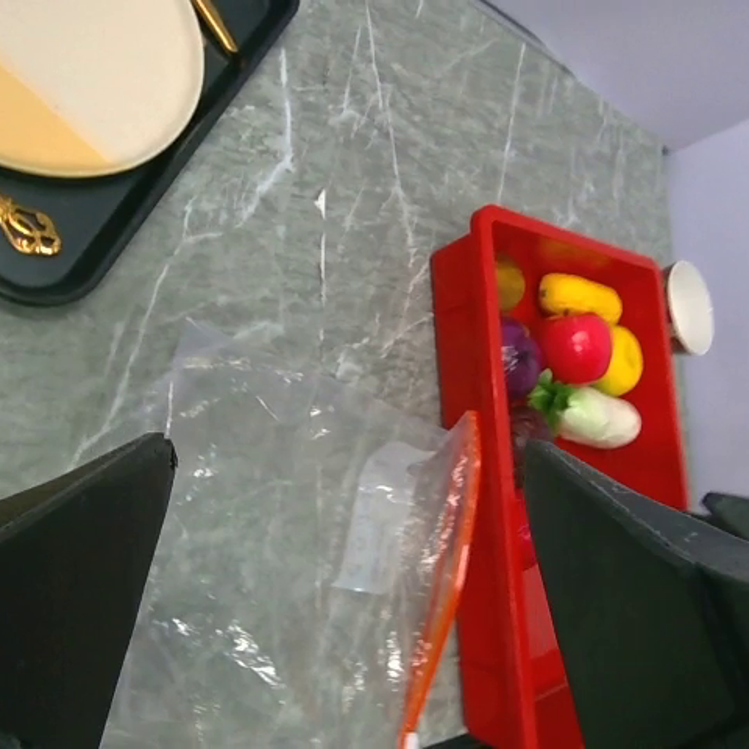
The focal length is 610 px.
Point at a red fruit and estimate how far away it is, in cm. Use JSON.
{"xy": [576, 342], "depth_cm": 54.8}
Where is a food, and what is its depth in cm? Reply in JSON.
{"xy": [565, 295], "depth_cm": 59.9}
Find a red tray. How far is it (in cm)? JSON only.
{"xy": [517, 695], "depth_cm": 43.1}
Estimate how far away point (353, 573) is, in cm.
44.8
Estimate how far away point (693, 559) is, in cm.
7.9
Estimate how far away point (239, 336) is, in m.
0.418
